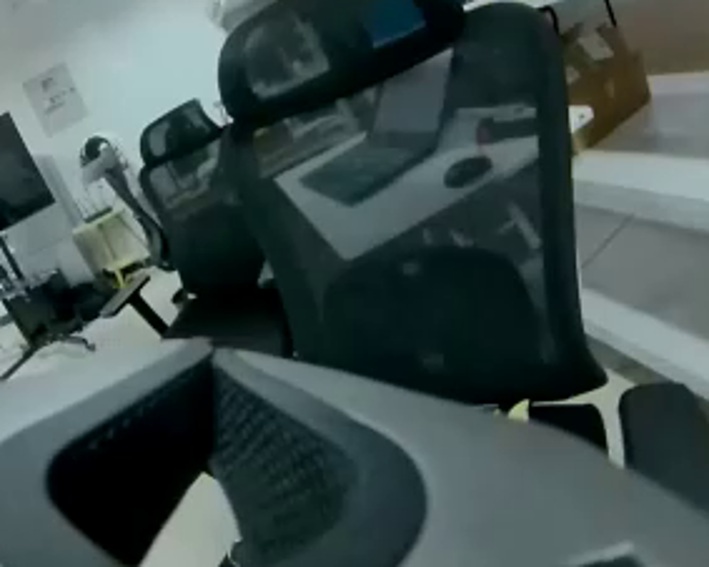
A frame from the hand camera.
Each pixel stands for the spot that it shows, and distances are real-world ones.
Prompt: I want to know how far the spot at (x=509, y=277) is from the spot at (x=46, y=342).
Response: 10.6 feet.

Prompt: What is the depth value of the spot at (x=46, y=159)?
Response: 8.2 feet.

Prompt: Depth-wise, the spot at (x=184, y=63) or the spot at (x=314, y=312): which comes first?
Response: The spot at (x=314, y=312).

Prompt: Need depth of the spot at (x=6, y=289) from the camera.
Response: 7.2 feet.

Prompt: So how far away from us is the spot at (x=509, y=277) in this picture?
Response: 1.7 feet.

Prompt: What's farther from the viewpoint: the spot at (x=46, y=342) or the spot at (x=437, y=304)?
Response: The spot at (x=46, y=342).

Prompt: How far apart, point to point, are the spot at (x=437, y=304) and the spot at (x=184, y=63)?
Response: 11.0 feet.

